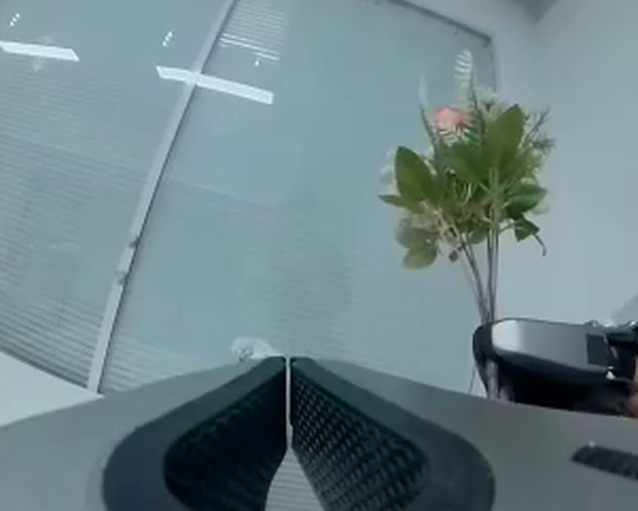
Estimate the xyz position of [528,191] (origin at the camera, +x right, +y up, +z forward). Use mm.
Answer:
(154, 42, 211)

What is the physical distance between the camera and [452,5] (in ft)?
3.574

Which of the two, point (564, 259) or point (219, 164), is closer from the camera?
point (219, 164)

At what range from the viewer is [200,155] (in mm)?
841

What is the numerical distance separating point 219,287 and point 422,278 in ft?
1.918

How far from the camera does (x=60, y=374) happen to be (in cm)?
71.3

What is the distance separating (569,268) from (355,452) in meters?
1.192

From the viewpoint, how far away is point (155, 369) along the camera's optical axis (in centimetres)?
77.7

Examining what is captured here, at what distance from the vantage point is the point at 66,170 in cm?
74.9

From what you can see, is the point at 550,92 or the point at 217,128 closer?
the point at 217,128

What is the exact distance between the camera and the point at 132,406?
0.073 m

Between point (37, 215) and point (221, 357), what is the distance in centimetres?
67.8

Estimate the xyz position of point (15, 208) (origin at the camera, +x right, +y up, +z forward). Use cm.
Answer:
(-89.8, 10.6, 70.6)

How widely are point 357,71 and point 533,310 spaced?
99.5 cm

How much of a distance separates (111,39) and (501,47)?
1.561 m

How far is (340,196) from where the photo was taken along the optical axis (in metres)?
0.917

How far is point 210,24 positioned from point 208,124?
40.3 cm

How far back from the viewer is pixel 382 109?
0.975 m

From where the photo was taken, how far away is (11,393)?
1.715 ft

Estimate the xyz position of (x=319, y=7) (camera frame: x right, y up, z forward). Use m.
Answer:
(0.019, 0.910, 0.967)
